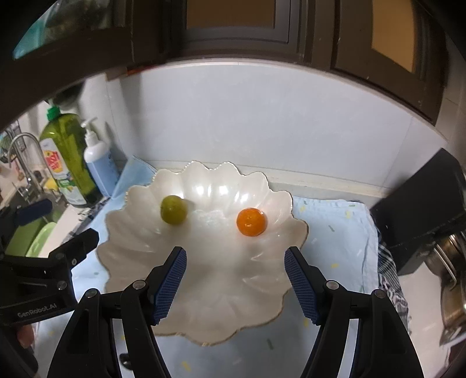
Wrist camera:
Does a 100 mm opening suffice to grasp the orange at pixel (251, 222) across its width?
yes
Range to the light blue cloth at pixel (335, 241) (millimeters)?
269 mm
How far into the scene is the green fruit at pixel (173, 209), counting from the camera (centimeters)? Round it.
26 cm
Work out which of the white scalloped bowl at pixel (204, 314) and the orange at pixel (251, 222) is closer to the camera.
the white scalloped bowl
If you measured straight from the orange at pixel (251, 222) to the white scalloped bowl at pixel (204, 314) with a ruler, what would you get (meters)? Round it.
0.14 m
